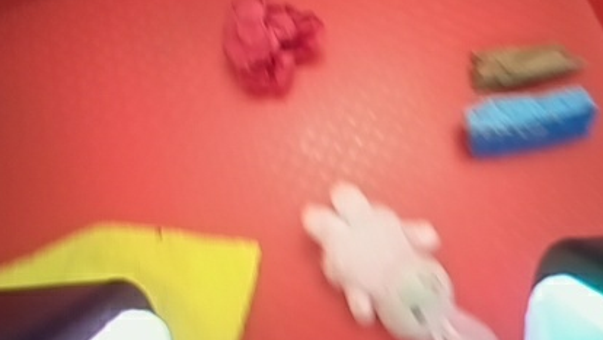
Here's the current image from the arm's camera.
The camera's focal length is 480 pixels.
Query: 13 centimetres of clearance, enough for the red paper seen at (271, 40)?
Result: Yes.
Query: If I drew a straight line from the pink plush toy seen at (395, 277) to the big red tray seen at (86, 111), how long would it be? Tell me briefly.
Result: Roughly 20.0 centimetres.
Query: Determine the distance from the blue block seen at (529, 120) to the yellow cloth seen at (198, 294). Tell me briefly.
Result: Straight line: 20.2 centimetres.
